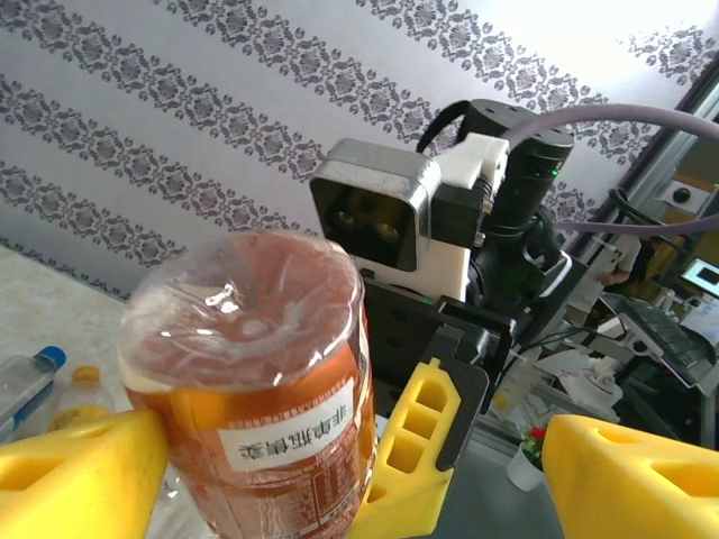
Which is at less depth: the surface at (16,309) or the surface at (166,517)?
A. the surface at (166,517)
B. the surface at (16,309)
A
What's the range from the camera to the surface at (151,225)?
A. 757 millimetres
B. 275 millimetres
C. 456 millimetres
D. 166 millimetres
A
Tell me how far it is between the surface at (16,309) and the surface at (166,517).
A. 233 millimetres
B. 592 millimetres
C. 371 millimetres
C
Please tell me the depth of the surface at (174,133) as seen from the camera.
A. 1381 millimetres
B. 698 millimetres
B
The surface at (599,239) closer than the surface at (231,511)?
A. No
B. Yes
A
